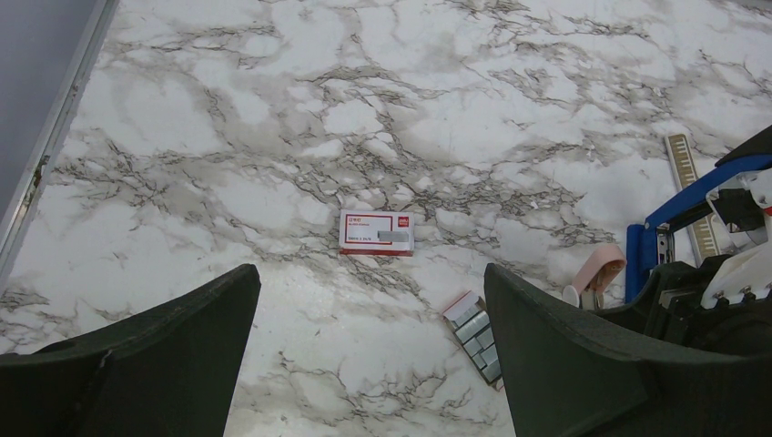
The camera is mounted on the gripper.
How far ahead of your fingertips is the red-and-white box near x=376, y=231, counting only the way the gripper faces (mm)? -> 143 mm more.
